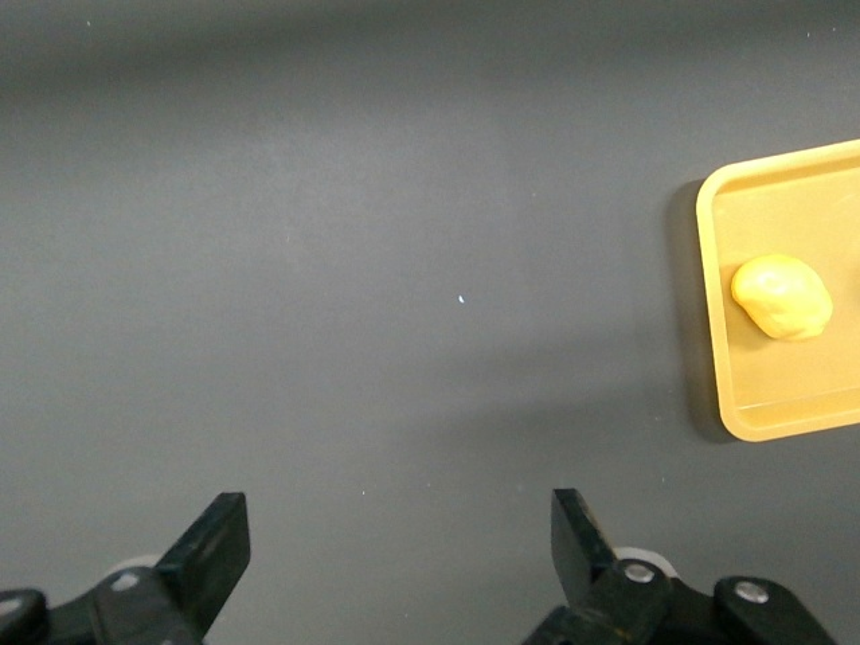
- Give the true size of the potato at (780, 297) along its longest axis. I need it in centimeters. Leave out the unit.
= 9.3
